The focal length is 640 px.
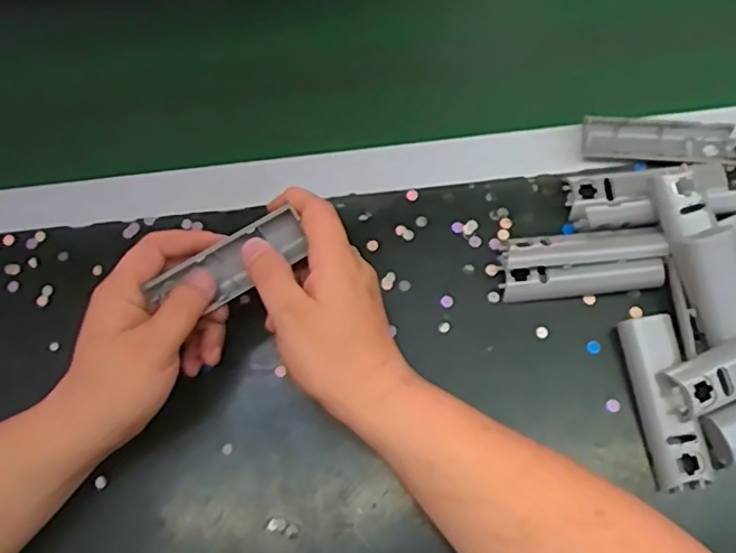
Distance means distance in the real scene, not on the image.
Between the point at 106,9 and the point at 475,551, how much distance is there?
0.538 m

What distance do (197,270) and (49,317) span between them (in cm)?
14.2

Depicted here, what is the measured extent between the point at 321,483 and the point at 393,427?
8.1 centimetres

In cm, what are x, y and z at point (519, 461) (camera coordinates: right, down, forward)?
(8.1, 9.8, 33.8)

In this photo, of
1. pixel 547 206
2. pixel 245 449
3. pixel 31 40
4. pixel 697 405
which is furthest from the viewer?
pixel 31 40

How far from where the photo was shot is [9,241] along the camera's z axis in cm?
47.7

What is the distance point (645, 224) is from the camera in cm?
42.2

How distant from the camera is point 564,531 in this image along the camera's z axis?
1.042 feet

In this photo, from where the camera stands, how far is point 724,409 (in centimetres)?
37.9

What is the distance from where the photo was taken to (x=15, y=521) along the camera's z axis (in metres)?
0.364

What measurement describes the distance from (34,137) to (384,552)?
0.546 metres

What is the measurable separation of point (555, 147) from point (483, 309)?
0.136 meters

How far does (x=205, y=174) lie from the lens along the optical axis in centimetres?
47.9

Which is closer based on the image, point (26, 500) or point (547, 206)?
point (26, 500)

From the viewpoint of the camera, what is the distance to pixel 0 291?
0.466 meters

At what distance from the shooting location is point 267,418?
0.418 metres

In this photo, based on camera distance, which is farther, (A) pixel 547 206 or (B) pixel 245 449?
(A) pixel 547 206

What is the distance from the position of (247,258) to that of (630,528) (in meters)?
0.251

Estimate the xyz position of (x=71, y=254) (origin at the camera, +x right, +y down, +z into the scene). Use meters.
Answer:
(-0.220, -0.016, 0.471)

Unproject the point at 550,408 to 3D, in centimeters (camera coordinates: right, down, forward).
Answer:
(11.8, 8.5, 41.1)

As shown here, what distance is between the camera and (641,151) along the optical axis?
1.508 ft

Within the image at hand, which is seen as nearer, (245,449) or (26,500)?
(26,500)

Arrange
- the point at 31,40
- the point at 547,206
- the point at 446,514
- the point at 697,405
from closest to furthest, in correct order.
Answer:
1. the point at 446,514
2. the point at 697,405
3. the point at 547,206
4. the point at 31,40
